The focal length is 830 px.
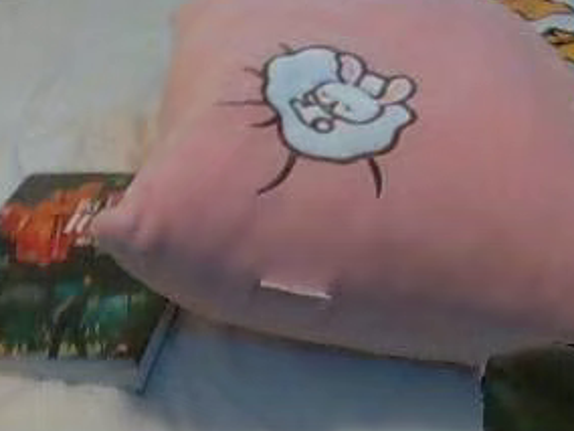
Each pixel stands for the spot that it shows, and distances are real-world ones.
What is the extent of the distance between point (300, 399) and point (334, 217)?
0.101 metres

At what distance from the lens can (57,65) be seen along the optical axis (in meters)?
0.813

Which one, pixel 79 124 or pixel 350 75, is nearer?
pixel 350 75

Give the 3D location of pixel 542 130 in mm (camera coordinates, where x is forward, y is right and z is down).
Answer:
(382, 108, -35)

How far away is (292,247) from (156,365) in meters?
0.110

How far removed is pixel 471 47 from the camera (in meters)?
0.425

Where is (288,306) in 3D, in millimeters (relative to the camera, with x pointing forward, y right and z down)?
(342, 0, 38)

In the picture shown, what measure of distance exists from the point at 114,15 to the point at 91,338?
0.635m

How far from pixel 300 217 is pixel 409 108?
77mm

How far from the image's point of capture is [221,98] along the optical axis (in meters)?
0.373

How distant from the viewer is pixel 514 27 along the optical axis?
0.474 meters

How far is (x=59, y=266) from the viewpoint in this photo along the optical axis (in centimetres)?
46.0

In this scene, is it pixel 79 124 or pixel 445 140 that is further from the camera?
pixel 79 124

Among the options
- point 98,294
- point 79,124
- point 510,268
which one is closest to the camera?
point 510,268

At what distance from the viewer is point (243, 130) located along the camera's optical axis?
356mm

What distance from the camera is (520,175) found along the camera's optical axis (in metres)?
0.361

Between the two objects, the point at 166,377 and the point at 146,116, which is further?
the point at 146,116

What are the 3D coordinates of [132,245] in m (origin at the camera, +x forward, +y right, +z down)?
(0.332, -0.063, 0.013)

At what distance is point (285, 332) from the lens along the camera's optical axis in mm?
359

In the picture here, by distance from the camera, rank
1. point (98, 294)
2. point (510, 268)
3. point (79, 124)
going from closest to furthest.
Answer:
point (510, 268), point (98, 294), point (79, 124)

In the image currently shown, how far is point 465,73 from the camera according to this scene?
0.403 m

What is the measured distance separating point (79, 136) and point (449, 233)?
15.35 inches

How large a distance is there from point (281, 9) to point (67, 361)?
0.219 meters
